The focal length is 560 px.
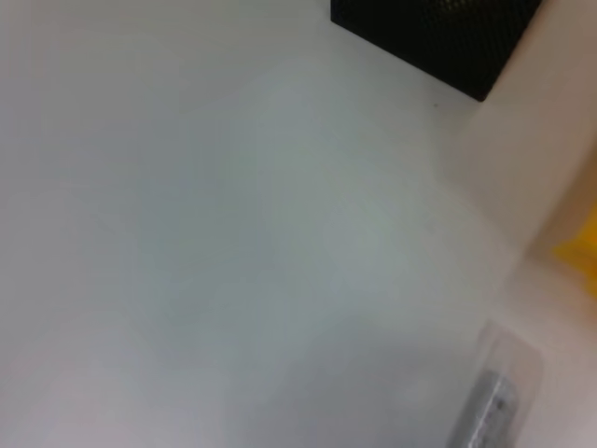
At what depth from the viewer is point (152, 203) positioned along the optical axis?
21.9cm

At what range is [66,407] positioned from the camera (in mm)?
203

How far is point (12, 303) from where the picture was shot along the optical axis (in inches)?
8.34

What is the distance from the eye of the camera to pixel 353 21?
0.746 feet

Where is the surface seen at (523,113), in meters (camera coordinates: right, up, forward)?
(0.085, 0.044, 0.222)

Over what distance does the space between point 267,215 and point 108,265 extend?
0.204ft

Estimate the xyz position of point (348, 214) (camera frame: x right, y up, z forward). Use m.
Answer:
(0.017, 0.004, 0.215)

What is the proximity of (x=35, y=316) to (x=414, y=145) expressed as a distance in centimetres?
15.6

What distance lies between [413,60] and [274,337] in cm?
12.1

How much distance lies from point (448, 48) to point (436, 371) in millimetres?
120

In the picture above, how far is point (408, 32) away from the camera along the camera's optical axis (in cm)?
21.8

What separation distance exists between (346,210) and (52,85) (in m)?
0.130

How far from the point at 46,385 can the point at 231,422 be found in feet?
0.225

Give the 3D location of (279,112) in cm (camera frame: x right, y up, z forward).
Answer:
(-1.0, 4.5, 22.6)

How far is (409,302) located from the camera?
0.676 feet

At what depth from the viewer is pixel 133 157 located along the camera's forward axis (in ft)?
0.734

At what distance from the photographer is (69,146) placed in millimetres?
226

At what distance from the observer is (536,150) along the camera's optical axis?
0.218 m
